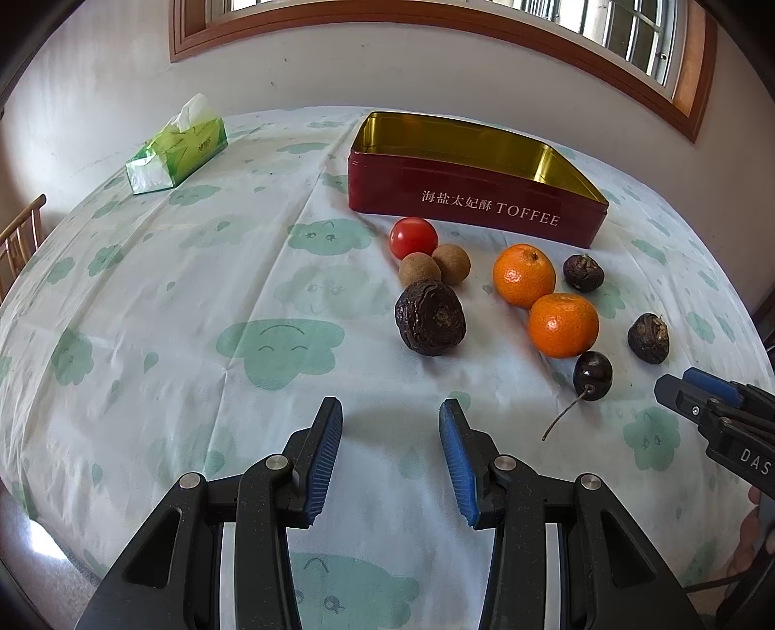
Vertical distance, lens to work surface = 0.129 m
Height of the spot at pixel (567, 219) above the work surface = 0.024 m
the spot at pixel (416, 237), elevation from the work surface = 0.022 m
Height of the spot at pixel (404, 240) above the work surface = 0.019 m
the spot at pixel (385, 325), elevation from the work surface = 0.000 m
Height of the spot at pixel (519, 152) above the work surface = 0.023 m
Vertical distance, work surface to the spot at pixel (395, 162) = 0.046 m
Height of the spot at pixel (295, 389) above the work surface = 0.000 m
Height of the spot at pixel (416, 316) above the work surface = 0.024 m
